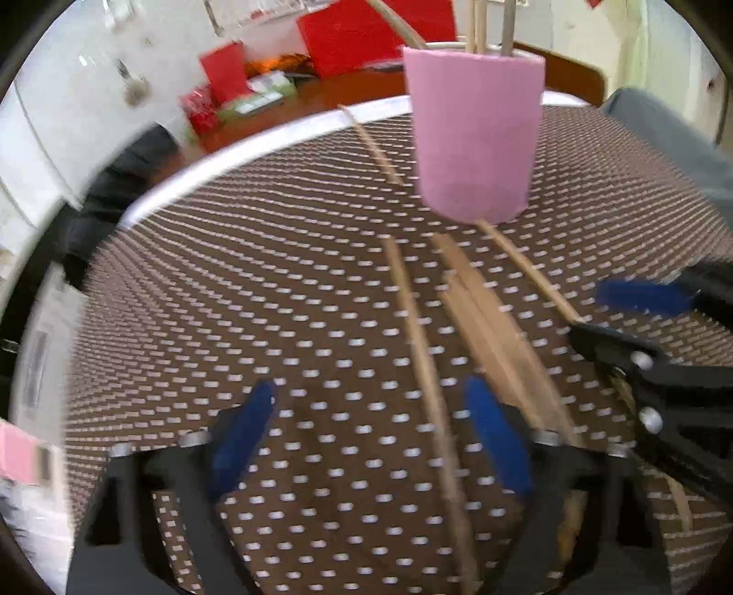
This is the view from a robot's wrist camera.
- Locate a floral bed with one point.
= not in the image
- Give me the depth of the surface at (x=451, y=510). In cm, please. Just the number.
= 9.2
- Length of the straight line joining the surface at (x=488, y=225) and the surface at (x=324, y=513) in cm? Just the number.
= 18.3
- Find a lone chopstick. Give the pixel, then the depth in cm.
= (x=422, y=362), 12.8 cm
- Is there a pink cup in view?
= yes
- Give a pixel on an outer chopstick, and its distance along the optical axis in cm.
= (x=527, y=270), 14.3 cm
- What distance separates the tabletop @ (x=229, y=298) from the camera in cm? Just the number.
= 17.1
